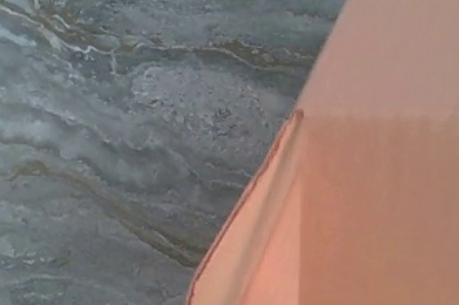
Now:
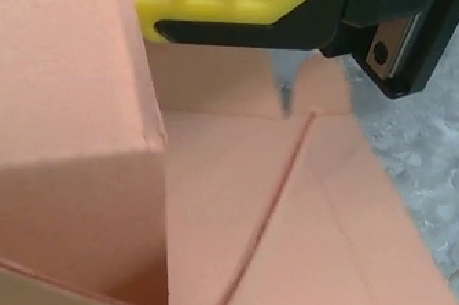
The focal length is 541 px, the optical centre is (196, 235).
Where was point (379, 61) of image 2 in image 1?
moved
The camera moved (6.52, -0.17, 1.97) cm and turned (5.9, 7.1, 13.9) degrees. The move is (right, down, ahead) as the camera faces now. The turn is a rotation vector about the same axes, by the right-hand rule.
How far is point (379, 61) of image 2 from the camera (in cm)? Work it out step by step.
Match in image 1: it moved, so can't triangulate
Estimated depth ≈ 14.8 cm
